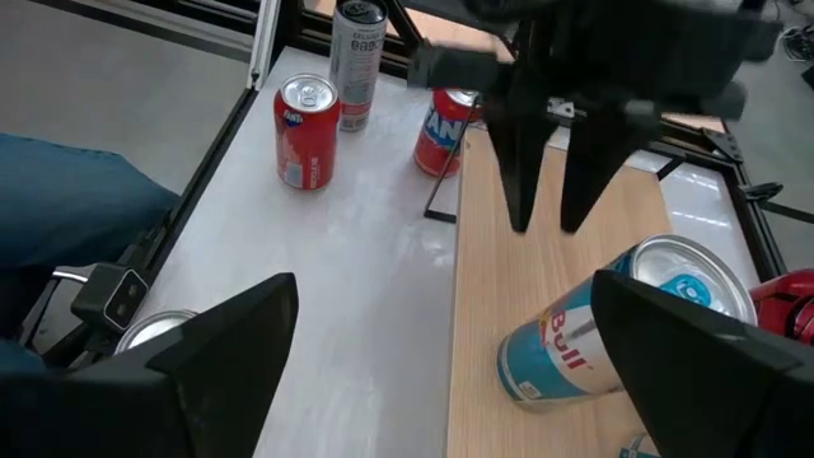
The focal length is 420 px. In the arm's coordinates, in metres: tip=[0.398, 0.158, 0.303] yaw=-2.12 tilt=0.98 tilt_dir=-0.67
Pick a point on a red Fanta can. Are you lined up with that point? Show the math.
Red Fanta can: pixel (784, 294)
Where the gripper would land if it went straight down: (357, 448)
Offset right in the image ≈ 0.197 m
Offset up in the image ≈ 0.046 m
Image right, in the arm's axes = (cos(yaw), sin(yaw)) = (cos(-2.12), sin(-2.12)) = (-0.522, -0.853)
Image up, in the arm's axes = (-sin(yaw), cos(yaw)) = (0.853, -0.522)
Move = offset right × image right + offset up × image up = 0.197 × (-0.522, -0.853) + 0.046 × (0.853, -0.522) = (-0.064, -0.192) m
Target = tip + move = (0.398, 0.158) + (-0.064, -0.192) = (0.334, -0.034) m
Distance to move = √((-0.064)² + (-0.192)²) = 0.202 m
Lined up (within 0.02 m)? 0.202 ≥ 0.02, so no
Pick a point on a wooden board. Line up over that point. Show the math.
Wooden board: pixel (515, 269)
Where the gripper would land if it went straight down: (357, 448)
Offset right in the image ≈ 0.099 m
Offset up in the image ≈ 0.104 m
Image right, in the arm's axes = (cos(yaw), sin(yaw)) = (cos(-2.12), sin(-2.12)) = (-0.522, -0.853)
Image up, in the arm's axes = (-sin(yaw), cos(yaw)) = (0.853, -0.522)
Move = offset right × image right + offset up × image up = 0.099 × (-0.522, -0.853) + 0.104 × (0.853, -0.522) = (0.037, -0.139) m
Target = tip + move = (0.398, 0.158) + (0.037, -0.139) = (0.435, 0.019) m
Distance to move = √(0.037² + (-0.139)²) = 0.144 m
Already lined up (within 0.02 m)? 0.144 ≥ 0.02, so no
